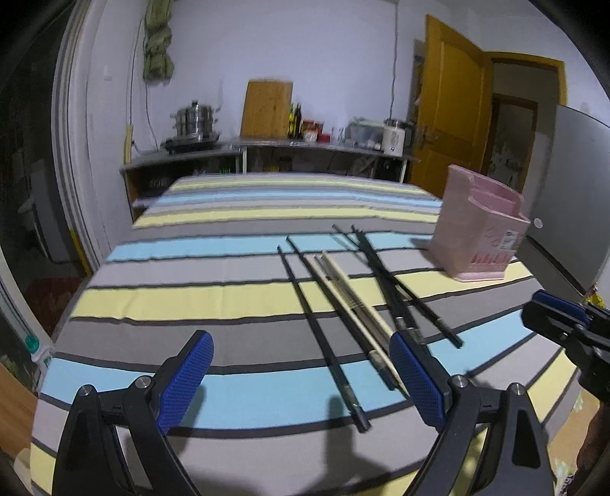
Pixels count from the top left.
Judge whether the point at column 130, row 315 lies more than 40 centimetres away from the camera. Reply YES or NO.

NO

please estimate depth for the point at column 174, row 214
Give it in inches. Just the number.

14.7

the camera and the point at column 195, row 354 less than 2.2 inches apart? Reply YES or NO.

NO

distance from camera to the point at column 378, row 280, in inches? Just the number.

10.3

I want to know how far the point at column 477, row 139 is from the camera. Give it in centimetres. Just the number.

134.8

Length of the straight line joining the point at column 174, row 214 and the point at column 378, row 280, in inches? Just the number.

14.0

